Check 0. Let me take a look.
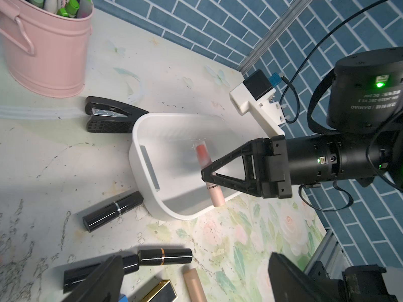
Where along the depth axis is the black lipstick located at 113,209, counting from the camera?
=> 8.5 inches.
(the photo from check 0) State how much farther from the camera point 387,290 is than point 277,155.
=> Looks like 4.3 inches.
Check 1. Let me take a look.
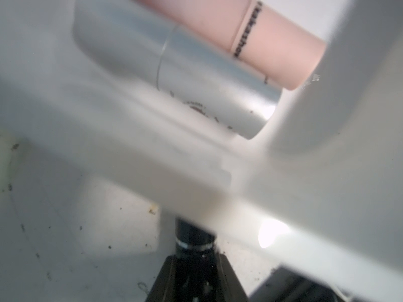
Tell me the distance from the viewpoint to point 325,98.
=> I'd say 3.3 inches.
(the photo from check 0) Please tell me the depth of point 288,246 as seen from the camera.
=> Close to 17.1 inches.
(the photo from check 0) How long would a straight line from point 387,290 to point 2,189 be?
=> The distance is about 23.3 inches.
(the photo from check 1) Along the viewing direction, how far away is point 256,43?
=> Approximately 2.7 inches.
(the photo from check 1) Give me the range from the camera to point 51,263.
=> I'd estimate 3.6 inches.
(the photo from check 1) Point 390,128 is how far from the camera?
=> Somewhere near 3.4 inches.
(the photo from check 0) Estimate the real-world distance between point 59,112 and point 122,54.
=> They're about 8.2 inches apart.
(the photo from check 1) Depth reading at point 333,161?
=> The camera is 3.4 inches from point 333,161.
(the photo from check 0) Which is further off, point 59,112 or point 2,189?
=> Point 59,112 is further away.
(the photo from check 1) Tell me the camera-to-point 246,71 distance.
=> Depth: 2.6 inches.
